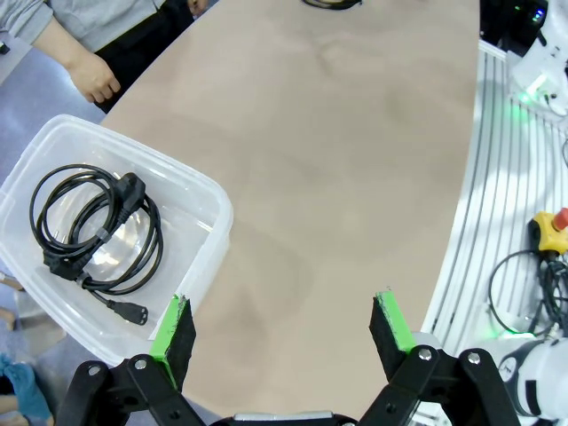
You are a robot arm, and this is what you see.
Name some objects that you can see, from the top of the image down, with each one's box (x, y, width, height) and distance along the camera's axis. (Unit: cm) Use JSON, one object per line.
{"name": "clear plastic container", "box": [0, 115, 233, 251], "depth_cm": 39.8}
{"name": "black power cable", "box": [29, 164, 134, 161], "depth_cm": 38.0}
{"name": "black power cable", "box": [488, 249, 80, 87], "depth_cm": 47.5}

